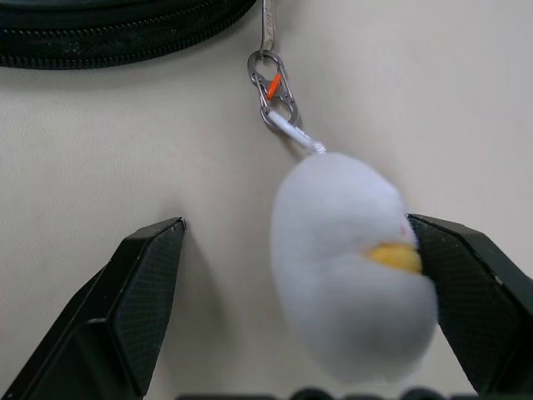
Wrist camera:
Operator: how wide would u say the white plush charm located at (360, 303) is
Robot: About 1.5 inches
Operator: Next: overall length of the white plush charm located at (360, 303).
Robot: About 2.3 inches
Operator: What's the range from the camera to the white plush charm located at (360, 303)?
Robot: About 2.9 inches
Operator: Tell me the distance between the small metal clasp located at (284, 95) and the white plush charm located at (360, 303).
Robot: About 3.0 inches
